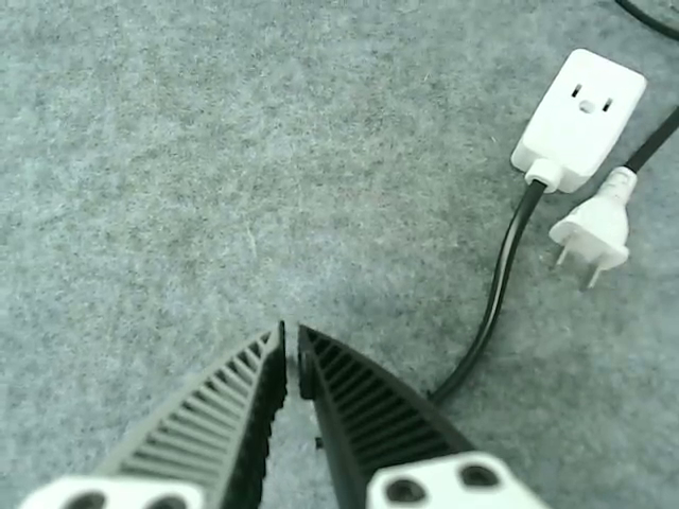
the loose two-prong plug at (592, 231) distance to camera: 168mm.
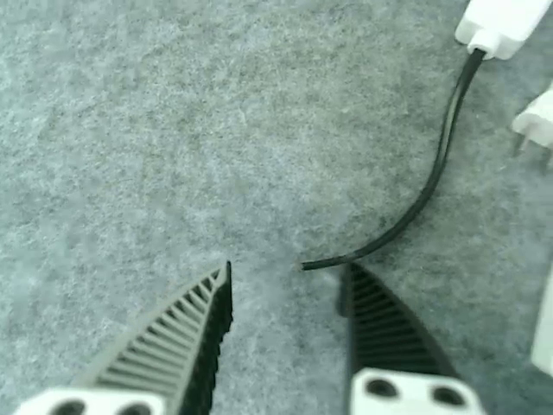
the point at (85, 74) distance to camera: 202mm.
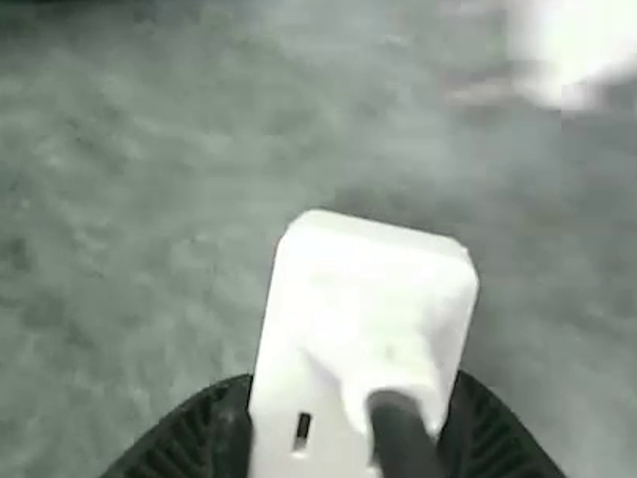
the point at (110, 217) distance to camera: 132mm.
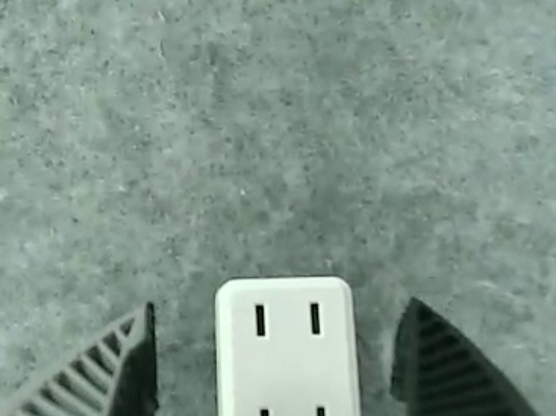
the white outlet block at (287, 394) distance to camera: 146mm.
